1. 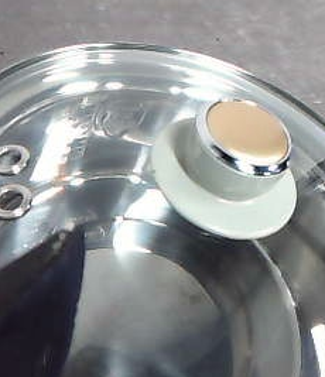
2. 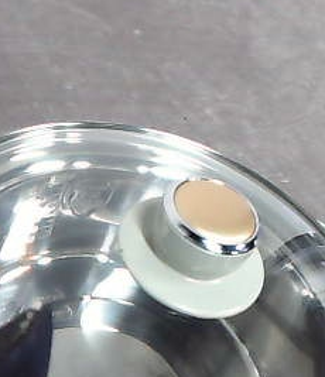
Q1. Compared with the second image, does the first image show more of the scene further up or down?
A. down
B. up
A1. A

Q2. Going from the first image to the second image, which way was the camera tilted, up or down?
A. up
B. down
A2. A

